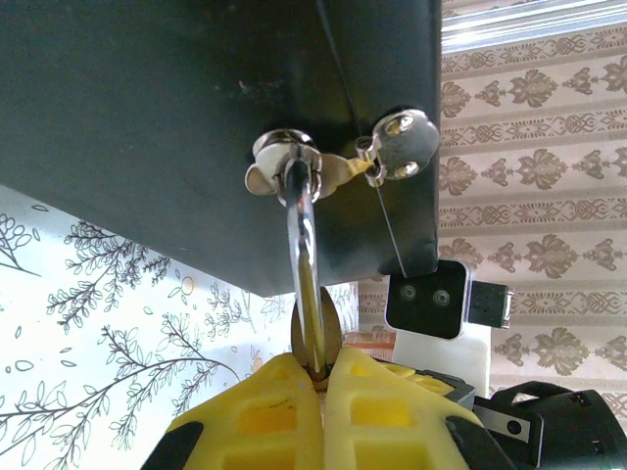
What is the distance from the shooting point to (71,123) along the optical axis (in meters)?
0.070

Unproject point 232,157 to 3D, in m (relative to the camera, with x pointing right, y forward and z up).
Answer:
(-0.018, 0.080, 0.016)

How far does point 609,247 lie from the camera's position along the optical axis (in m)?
0.565

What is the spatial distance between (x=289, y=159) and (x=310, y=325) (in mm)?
33

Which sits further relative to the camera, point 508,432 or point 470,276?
point 470,276

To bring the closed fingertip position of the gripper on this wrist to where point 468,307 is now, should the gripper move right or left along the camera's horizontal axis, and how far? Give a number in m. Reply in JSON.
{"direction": "right", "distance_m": 0.078}

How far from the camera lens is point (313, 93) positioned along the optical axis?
6.2cm

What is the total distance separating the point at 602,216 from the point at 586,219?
2.3 centimetres

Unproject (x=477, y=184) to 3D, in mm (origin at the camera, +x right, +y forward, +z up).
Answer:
(268, 633, 85)

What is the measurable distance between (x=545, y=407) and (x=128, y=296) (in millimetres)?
246

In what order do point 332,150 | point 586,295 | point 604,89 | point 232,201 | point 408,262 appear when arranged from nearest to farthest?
1. point 332,150
2. point 232,201
3. point 408,262
4. point 586,295
5. point 604,89

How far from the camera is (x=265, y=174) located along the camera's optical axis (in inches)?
3.05

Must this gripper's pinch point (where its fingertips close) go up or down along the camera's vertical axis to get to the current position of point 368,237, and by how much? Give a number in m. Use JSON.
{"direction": "up", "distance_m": 0.034}

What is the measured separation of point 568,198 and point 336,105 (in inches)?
25.90

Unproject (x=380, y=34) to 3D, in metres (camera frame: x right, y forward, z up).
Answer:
(0.009, 0.053, 0.028)

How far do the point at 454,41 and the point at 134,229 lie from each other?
71.6cm

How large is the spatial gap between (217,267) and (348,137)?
0.099m

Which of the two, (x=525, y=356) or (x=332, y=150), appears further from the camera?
(x=525, y=356)

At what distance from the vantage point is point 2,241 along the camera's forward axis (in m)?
0.102

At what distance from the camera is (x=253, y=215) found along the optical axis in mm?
106

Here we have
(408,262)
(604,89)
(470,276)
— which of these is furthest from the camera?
(604,89)

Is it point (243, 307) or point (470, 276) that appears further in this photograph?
point (243, 307)

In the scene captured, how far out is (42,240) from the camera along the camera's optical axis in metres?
0.113

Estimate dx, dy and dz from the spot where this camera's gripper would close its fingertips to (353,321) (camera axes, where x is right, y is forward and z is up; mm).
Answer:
(51, 458, -90)

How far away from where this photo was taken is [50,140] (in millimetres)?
75

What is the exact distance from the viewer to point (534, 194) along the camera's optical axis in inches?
23.89

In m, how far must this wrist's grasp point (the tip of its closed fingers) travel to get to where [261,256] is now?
0.057
